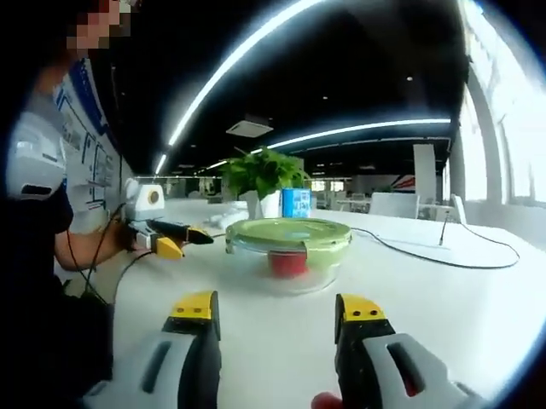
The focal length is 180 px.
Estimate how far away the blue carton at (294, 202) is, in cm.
62.1
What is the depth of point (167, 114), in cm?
298.6
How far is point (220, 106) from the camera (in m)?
3.143
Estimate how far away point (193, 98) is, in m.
2.608
